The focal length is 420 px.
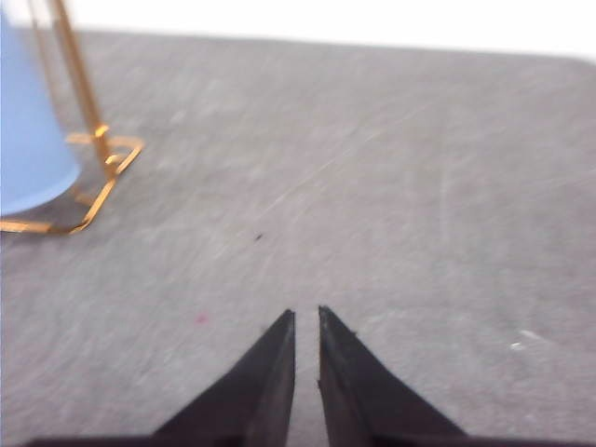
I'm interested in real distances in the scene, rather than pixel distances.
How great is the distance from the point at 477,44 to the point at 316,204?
0.458m

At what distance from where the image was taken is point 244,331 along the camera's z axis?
9.48 inches

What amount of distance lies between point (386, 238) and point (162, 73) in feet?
1.244

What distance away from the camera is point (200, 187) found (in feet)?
1.133

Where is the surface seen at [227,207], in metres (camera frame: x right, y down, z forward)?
(-0.061, -0.012, 0.327)

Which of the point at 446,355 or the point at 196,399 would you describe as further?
the point at 446,355

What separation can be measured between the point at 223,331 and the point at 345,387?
0.560ft

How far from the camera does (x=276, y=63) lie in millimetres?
566

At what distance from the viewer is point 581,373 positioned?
0.227 m

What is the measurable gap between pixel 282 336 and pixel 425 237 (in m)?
0.224

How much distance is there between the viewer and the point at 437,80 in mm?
540

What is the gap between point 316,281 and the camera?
27.2cm

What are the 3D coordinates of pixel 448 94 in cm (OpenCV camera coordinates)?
(17.1, -15.3, 50.7)

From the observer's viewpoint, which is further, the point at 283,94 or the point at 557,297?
the point at 283,94

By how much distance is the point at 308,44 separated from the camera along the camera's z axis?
24.93 inches

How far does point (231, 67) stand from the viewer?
54.8 centimetres

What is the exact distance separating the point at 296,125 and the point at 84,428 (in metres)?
0.324

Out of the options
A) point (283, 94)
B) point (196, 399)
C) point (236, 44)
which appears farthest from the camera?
point (236, 44)

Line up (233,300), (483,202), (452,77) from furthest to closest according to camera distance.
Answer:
(452,77) > (483,202) > (233,300)

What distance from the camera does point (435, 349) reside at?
23.6 centimetres

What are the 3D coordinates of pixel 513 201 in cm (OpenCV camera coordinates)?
(16.9, -1.7, 34.5)

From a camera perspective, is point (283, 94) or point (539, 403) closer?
point (539, 403)

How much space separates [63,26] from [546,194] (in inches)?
14.89
